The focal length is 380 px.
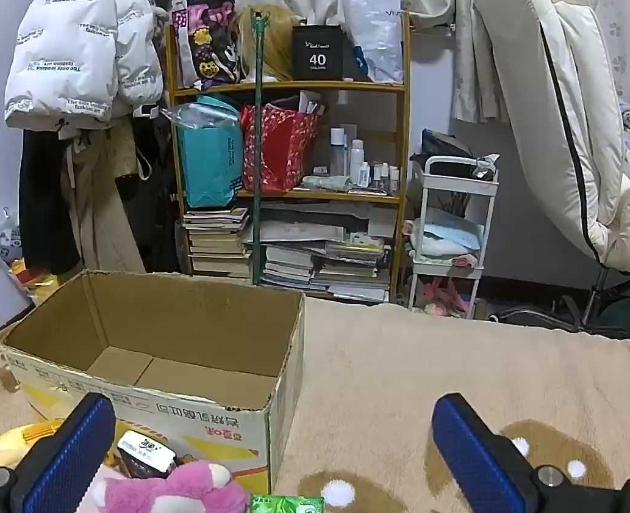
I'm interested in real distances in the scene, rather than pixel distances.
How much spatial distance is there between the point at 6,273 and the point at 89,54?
819 millimetres

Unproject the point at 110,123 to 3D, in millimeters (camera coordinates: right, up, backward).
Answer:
(-608, 423, -977)

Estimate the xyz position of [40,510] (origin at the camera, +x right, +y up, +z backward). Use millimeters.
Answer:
(-55, -51, -48)

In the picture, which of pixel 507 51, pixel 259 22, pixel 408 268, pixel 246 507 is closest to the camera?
pixel 246 507

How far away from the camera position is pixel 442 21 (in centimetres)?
98.4

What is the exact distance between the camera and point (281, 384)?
0.235 meters

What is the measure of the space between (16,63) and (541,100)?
119.2cm

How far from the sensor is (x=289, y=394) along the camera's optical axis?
284 mm

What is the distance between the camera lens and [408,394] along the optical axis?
0.370m

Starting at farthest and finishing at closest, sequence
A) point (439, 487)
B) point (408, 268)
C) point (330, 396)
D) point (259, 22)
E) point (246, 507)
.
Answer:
point (408, 268) → point (259, 22) → point (330, 396) → point (439, 487) → point (246, 507)

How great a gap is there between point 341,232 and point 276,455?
94.7 centimetres

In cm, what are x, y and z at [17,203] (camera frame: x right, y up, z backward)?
(-101.0, 21.1, -98.8)

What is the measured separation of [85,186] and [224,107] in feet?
1.572

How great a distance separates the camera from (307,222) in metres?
1.177

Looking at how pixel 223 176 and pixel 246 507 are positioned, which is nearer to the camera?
pixel 246 507

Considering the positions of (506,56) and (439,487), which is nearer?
(439,487)

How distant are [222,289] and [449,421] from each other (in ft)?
0.921

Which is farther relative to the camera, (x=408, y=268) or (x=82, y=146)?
(x=408, y=268)

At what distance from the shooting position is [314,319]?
0.501 metres

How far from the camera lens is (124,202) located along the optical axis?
1.088 metres

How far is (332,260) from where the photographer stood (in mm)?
1193

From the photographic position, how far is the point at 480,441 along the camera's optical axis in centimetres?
7.8

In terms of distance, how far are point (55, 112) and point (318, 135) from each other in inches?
30.35
